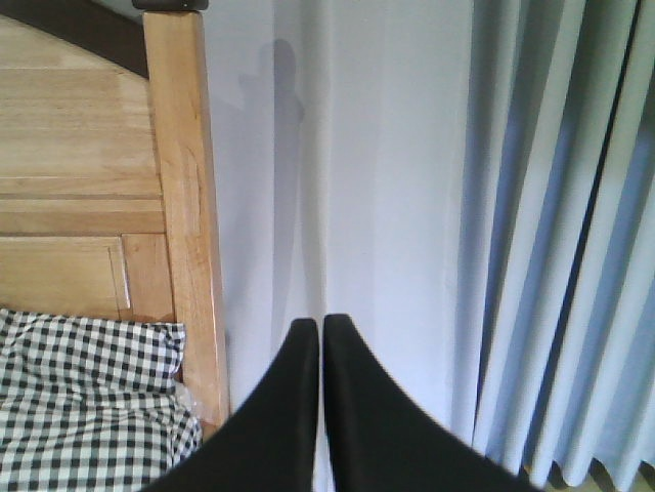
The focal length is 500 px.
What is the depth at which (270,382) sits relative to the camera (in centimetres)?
8.8

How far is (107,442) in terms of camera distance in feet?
2.016

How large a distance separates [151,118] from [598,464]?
1.298m

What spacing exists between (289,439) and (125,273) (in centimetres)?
73.6

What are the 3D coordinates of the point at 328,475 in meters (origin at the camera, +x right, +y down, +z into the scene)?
(0.020, 0.435, 0.886)

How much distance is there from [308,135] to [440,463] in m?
0.734

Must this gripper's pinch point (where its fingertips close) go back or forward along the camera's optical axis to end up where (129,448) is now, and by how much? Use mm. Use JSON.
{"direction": "forward", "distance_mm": 495}

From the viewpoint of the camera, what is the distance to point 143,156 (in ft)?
2.258

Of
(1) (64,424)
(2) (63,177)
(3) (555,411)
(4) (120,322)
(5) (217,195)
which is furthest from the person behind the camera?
(3) (555,411)

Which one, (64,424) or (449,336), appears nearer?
(64,424)

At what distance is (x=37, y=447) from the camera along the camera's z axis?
1.974 ft

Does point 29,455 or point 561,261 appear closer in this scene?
point 29,455

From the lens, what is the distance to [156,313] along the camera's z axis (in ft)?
2.542

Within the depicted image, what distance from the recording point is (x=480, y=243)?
3.059ft

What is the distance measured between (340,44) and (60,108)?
0.393 metres

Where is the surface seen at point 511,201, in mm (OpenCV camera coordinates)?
(357, -41, 933)

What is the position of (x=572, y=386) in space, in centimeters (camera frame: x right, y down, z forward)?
(54.9, 35.0, 109.7)

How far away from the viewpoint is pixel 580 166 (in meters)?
0.893

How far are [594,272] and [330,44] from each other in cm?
64.3

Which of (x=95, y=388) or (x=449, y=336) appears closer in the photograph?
(x=95, y=388)

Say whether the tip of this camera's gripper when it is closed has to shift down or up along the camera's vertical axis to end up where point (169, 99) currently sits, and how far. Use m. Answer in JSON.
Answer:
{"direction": "up", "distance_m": 0.188}

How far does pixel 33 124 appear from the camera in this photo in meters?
0.673

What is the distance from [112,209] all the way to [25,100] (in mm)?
174

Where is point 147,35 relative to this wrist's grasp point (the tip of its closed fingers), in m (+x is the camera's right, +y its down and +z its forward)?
(-0.205, -0.259, 0.501)

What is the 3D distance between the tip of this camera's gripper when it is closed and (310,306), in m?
0.736

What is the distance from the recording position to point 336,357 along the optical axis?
9.6 centimetres

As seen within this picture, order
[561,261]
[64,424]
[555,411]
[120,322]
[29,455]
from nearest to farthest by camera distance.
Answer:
[29,455] → [64,424] → [120,322] → [561,261] → [555,411]
